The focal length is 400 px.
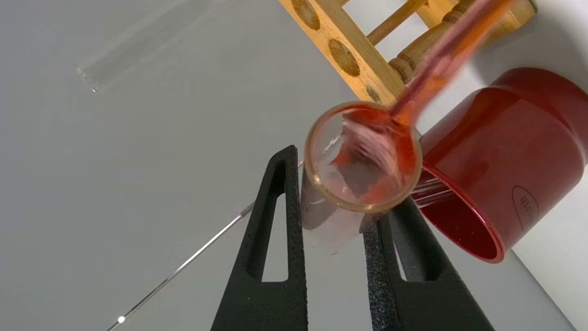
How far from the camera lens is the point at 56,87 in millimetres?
377

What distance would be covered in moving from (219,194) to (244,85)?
0.112 m

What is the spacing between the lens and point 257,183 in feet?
1.310

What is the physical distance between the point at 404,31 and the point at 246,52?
161mm

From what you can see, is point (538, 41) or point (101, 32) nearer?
point (538, 41)

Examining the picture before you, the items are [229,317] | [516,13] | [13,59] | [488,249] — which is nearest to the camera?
[229,317]

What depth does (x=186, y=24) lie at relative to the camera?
38.9 centimetres

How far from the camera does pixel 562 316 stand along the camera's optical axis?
446 mm

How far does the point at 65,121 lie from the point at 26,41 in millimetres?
82

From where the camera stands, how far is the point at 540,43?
0.686 ft

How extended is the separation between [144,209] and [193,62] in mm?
152

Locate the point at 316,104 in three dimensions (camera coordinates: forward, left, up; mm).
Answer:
(404, -23, 62)

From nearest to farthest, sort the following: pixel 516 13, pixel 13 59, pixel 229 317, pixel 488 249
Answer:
1. pixel 229 317
2. pixel 516 13
3. pixel 488 249
4. pixel 13 59

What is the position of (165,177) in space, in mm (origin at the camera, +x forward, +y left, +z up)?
(389, 126, -12)

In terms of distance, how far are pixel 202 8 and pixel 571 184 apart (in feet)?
1.121

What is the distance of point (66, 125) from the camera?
0.378m

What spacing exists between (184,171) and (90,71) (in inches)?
5.13

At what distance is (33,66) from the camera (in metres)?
0.374

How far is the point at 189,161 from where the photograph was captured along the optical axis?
1.284 ft

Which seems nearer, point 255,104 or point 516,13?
point 516,13

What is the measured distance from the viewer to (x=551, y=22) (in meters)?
0.195

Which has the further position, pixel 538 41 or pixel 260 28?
pixel 260 28

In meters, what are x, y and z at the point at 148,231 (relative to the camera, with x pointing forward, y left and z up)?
(0.388, 0.143, -0.065)
